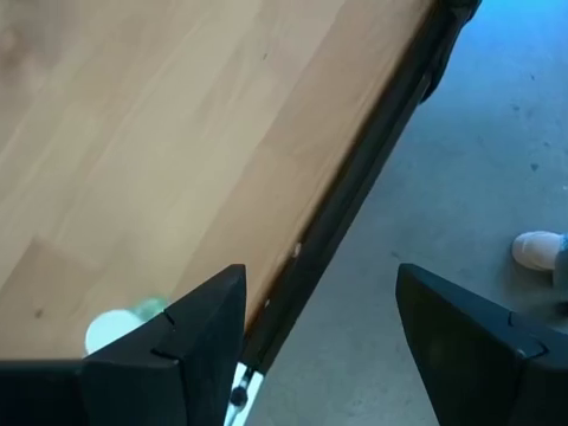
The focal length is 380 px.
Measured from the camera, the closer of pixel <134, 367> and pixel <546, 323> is pixel <134, 367>.
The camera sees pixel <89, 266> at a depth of 24.1 centimetres.
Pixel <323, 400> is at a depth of 100.2 centimetres.
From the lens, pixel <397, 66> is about 26.2 centimetres away.
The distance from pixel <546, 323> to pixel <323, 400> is 65.7 centimetres.
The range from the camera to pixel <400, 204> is 107.1 centimetres.
